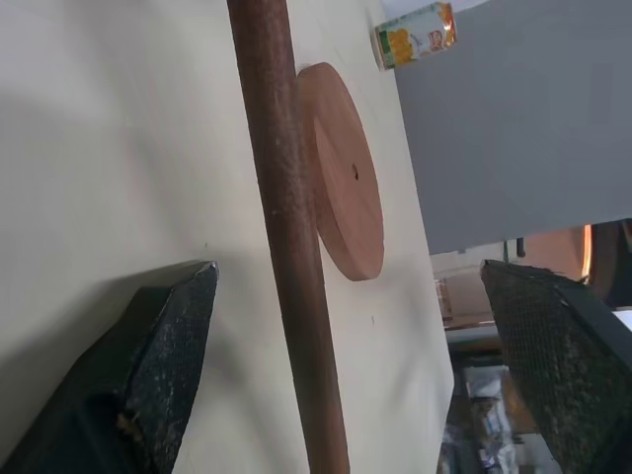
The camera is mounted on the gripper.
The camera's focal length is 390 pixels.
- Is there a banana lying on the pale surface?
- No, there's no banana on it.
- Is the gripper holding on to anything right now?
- Nothing is clearly in its grip
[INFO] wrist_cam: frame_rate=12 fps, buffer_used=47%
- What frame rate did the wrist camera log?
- 12 fps
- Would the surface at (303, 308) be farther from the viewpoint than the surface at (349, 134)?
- no
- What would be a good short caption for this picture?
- Wrist view of a tilted tabletop
